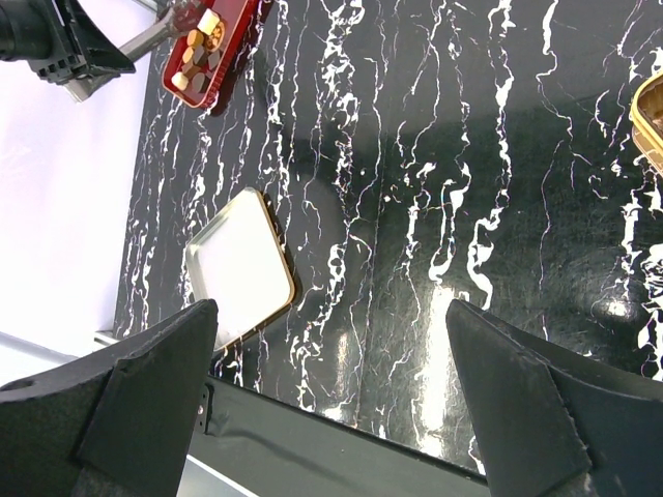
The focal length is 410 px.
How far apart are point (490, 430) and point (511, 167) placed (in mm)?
324

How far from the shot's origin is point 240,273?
1.931 ft

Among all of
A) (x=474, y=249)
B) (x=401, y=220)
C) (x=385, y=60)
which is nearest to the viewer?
(x=474, y=249)

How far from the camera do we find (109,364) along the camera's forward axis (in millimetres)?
85

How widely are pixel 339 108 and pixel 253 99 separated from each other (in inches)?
6.88

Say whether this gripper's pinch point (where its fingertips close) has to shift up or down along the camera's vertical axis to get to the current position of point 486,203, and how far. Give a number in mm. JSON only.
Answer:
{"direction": "up", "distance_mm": 67}

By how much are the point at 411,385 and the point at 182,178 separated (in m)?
0.526

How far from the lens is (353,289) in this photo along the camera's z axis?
1.538 feet

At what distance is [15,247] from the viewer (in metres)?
0.719

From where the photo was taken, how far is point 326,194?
0.508 m

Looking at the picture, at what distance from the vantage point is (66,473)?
0.068m

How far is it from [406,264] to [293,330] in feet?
0.579

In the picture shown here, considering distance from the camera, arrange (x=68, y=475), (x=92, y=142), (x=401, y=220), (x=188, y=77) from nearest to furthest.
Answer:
(x=68, y=475) → (x=401, y=220) → (x=188, y=77) → (x=92, y=142)

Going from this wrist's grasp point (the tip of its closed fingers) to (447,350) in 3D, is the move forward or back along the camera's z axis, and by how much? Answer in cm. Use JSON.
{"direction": "forward", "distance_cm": 24.6}

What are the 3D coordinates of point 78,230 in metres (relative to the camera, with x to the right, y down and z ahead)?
(-0.510, -0.045, 0.796)

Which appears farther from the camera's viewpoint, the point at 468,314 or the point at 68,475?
the point at 468,314

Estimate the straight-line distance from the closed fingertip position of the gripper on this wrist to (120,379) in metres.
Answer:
0.079

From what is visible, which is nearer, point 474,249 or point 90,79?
point 474,249

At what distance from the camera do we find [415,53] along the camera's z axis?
0.454 m

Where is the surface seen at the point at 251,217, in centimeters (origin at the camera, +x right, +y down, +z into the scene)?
(-12.2, -5.1, 58.6)

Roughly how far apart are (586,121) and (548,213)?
0.084 meters

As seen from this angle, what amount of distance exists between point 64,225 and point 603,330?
87.6 cm

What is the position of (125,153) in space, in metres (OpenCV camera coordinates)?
(-0.445, -0.211, 0.854)

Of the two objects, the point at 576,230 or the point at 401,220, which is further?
the point at 401,220

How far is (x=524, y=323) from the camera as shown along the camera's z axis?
357mm

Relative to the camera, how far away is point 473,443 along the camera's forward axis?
370 mm

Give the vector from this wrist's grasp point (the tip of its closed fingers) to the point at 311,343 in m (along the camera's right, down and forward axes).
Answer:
(-0.028, 0.091, 0.348)
